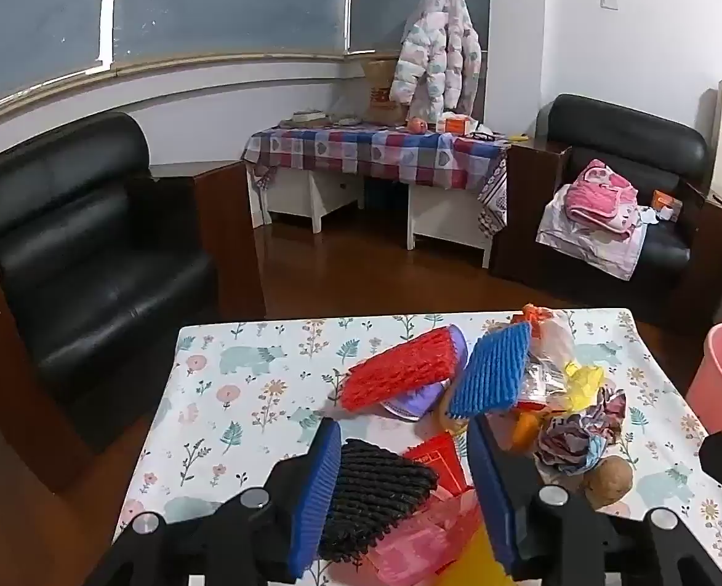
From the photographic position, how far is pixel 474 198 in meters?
1.435

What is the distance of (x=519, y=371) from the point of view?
244 mm

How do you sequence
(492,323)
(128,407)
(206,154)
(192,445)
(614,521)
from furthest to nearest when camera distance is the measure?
(206,154)
(128,407)
(492,323)
(192,445)
(614,521)

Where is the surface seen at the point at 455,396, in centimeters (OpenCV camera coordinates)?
(6.8, 7.5, 26.4)

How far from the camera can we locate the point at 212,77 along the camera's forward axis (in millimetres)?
1480

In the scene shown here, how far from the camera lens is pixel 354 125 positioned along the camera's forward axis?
179.2 cm

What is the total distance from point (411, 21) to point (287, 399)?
1.828 metres

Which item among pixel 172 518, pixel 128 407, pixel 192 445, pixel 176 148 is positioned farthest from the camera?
pixel 176 148

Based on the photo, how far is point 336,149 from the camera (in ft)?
5.357

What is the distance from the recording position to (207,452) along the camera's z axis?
266 mm

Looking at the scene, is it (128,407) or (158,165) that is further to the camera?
(158,165)

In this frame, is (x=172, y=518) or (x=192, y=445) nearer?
(x=172, y=518)

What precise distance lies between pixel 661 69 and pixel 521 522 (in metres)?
2.153

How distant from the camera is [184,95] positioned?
142.8cm

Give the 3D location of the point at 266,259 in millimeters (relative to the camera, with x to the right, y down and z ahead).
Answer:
(-443, -159, 1734)

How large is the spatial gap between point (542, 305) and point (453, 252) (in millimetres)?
525

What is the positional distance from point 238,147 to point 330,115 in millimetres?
556

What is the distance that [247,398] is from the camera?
0.318 meters

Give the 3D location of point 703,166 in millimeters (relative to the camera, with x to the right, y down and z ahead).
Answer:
(1538, -658, 1145)

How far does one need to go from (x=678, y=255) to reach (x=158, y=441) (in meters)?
1.464

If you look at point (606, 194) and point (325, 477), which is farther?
point (606, 194)

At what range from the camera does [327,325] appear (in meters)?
0.386

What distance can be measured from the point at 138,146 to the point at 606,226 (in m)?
1.669
